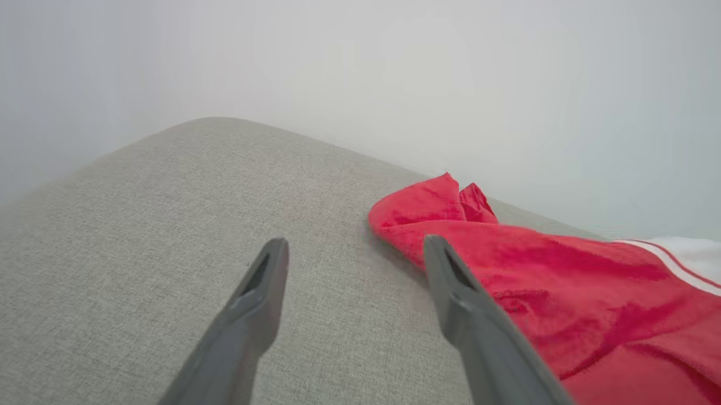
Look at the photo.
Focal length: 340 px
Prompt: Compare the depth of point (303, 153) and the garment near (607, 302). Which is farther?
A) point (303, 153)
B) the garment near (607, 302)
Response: A

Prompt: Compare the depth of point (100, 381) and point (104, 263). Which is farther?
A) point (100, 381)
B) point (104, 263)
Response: B

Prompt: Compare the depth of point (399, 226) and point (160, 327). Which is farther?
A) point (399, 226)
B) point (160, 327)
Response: A

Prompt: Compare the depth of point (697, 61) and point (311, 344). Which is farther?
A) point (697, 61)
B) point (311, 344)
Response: A

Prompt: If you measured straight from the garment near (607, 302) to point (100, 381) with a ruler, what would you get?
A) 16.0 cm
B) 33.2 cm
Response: B

